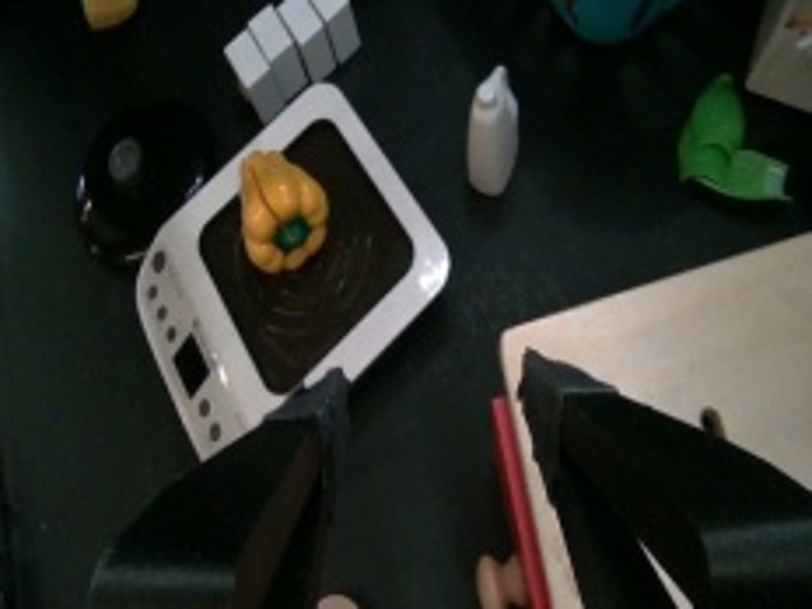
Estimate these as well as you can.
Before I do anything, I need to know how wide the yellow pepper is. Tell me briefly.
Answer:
The yellow pepper is roughly 49 mm across.
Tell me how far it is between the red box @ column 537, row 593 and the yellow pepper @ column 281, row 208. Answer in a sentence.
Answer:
The actual distance between the red box and the yellow pepper is close to 205 mm.
